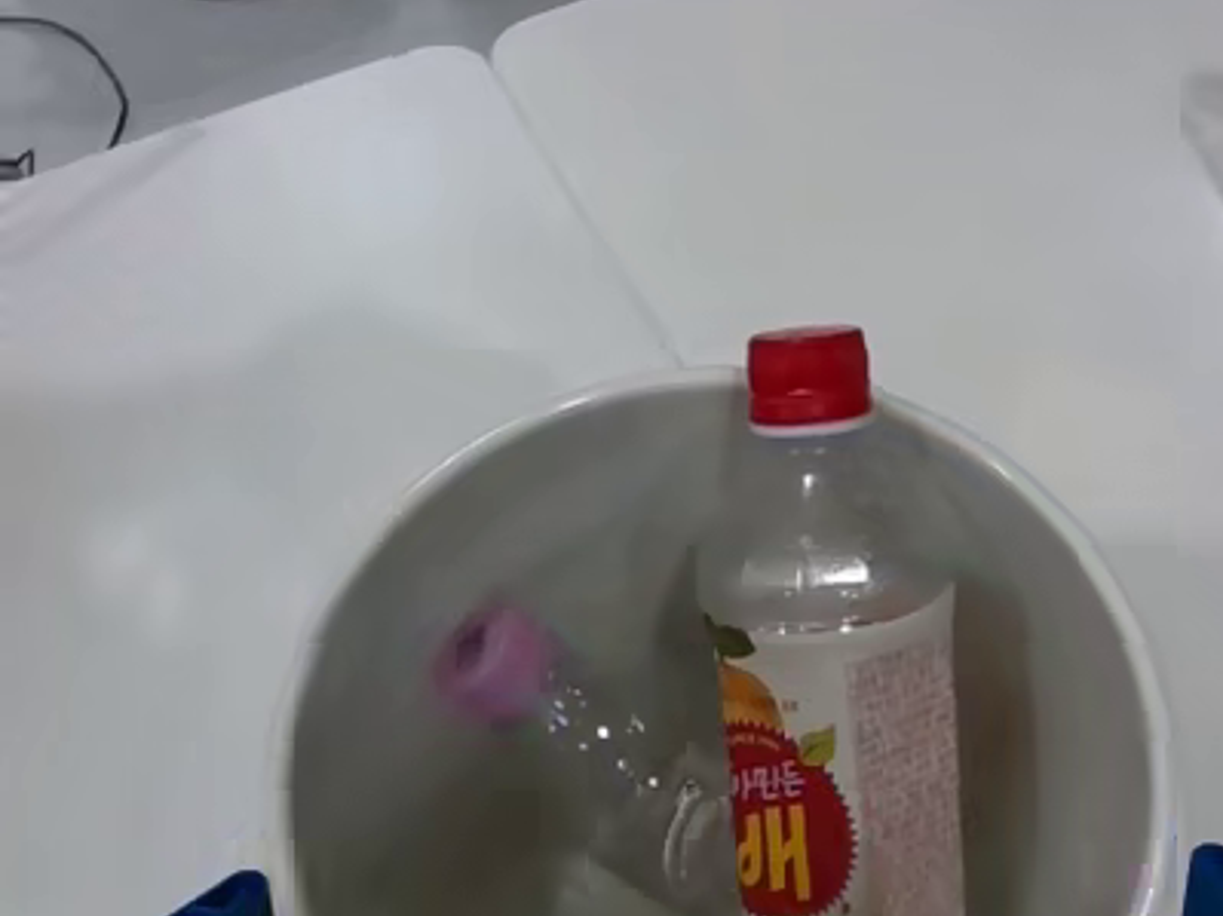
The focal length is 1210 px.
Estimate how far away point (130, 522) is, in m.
0.58
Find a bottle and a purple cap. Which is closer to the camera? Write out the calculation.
Bottle: at (829, 638), depth ≈ 29.5 cm
Purple cap: at (498, 663), depth ≈ 32.8 cm
Compare the depths: 29.5 < 32.8
Closer to the camera: bottle
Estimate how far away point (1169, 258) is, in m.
0.65
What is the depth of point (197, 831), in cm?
50.2
